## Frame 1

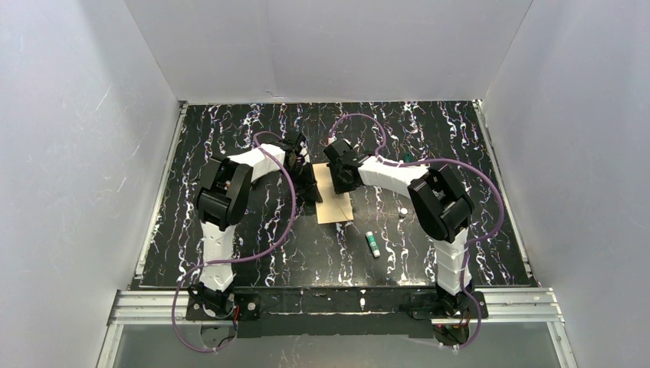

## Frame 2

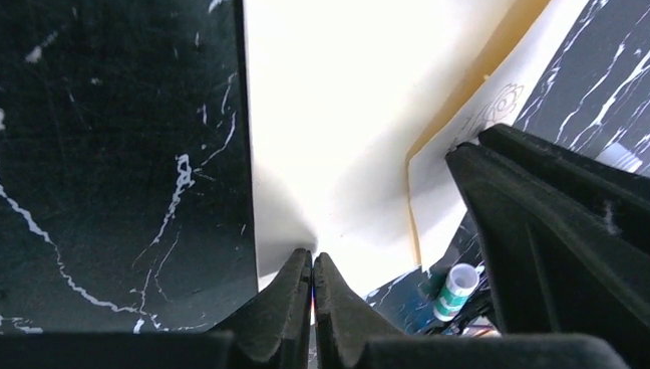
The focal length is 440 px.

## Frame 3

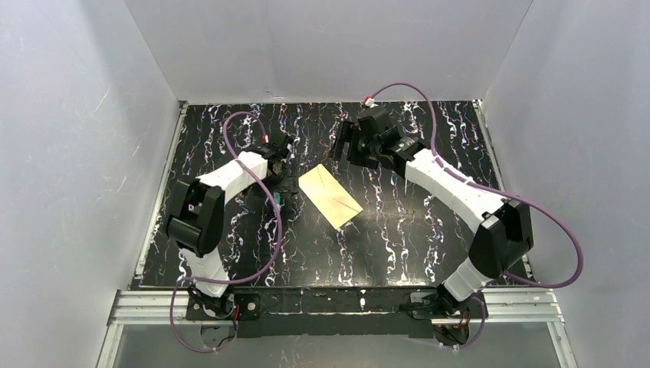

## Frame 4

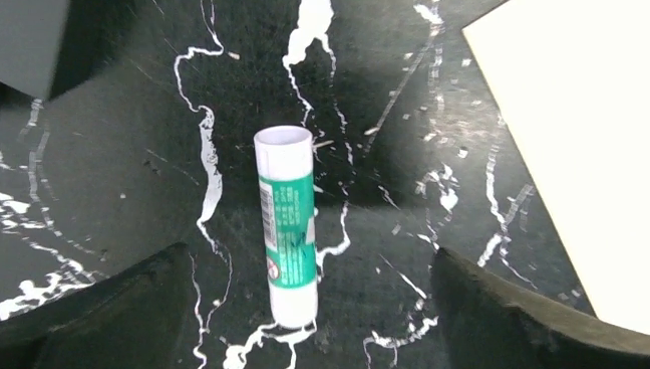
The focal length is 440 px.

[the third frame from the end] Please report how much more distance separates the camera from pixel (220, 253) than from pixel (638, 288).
0.9 in
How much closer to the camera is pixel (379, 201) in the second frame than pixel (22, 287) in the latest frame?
1.7 in
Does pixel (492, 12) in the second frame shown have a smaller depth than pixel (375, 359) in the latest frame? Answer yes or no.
Yes
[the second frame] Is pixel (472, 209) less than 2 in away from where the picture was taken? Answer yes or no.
No
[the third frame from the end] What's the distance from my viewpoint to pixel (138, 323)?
4.9 in
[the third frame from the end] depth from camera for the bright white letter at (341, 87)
3.8 in
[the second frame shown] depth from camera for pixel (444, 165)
6.2 in
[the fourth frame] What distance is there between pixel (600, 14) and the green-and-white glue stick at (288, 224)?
4.8 in
